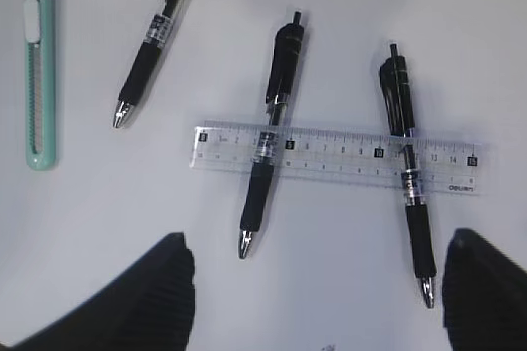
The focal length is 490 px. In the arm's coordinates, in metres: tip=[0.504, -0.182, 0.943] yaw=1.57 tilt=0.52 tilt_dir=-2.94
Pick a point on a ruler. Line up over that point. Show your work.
Ruler: at (339, 158)
Going straight down, the gripper lands at: (340, 208)
Error right in the image ≈ -0.001 m
Error up in the image ≈ 0.028 m
Image right, in the arm's axes = (cos(yaw), sin(yaw)) = (cos(1.57), sin(1.57)) = (0.001, 1.000)
Image up, in the arm's axes = (-sin(yaw), cos(yaw)) = (-1.000, 0.001)
Move = error right × image right + error up × image up = -0.001 × (0.001, 1.000) + 0.028 × (-1.000, 0.001) = (-0.028, -0.001) m
New position = tip + move = (0.504, -0.182) + (-0.028, -0.001) = (0.476, -0.183) m
Length of the move = √((-0.028)² + (-0.001)²) = 0.028 m
Already lined up (within 0.02 m)? 0.028 ≥ 0.02, so no
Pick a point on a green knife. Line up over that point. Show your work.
Green knife: at (40, 65)
Going straight down, the gripper lands at: (340, 208)
Error right in the image ≈ -0.182 m
Error up in the image ≈ 0.087 m
Image right, in the arm's axes = (cos(yaw), sin(yaw)) = (cos(1.57), sin(1.57)) = (0.001, 1.000)
Image up, in the arm's axes = (-sin(yaw), cos(yaw)) = (-1.000, 0.001)
Move = error right × image right + error up × image up = -0.182 × (0.001, 1.000) + 0.087 × (-1.000, 0.001) = (-0.087, -0.182) m
New position = tip + move = (0.504, -0.182) + (-0.087, -0.182) = (0.417, -0.364) m
Length of the move = √((-0.087)² + (-0.182)²) = 0.202 m
Already lined up (within 0.02 m)? 0.202 ≥ 0.02, so no
